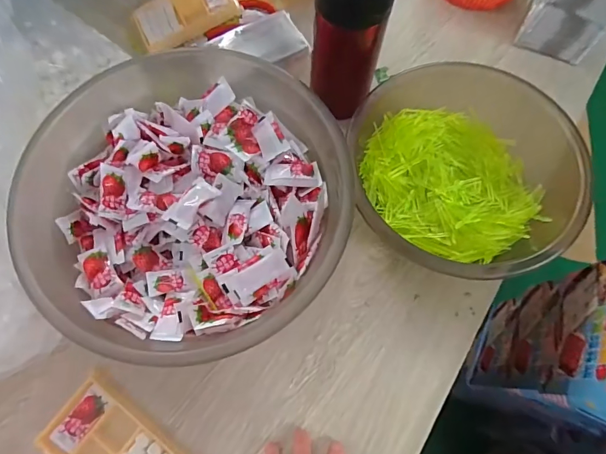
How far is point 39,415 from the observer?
0.362 metres

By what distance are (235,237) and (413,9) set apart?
1.361 ft

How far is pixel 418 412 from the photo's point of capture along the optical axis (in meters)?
0.367

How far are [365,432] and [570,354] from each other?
26.8cm

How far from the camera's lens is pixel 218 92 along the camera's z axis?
0.401 metres

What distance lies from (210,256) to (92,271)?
4.17 inches

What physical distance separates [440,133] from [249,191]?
0.216 meters

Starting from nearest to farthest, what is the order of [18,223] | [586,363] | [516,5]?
[18,223] → [586,363] → [516,5]

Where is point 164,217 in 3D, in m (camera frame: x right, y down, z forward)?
(-0.129, -0.009, 0.359)

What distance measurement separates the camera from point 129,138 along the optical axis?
0.384 m

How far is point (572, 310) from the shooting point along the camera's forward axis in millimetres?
496

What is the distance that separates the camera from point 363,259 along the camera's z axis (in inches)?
16.41

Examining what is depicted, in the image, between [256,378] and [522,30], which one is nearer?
[256,378]

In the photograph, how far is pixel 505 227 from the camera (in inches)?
15.39

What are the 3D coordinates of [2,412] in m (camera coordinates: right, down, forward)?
(-0.286, 0.176, 0.356)

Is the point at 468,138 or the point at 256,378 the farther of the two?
the point at 468,138

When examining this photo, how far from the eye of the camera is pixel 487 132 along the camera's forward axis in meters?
0.446

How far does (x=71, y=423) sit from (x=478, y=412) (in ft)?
3.236

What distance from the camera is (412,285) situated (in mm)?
410

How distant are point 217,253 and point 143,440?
179 mm

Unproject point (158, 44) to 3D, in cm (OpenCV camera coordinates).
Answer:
(-19.1, -24.1, 51.1)

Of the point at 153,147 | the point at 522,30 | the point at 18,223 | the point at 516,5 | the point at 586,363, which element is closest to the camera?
the point at 18,223

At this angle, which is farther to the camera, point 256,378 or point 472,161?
point 472,161
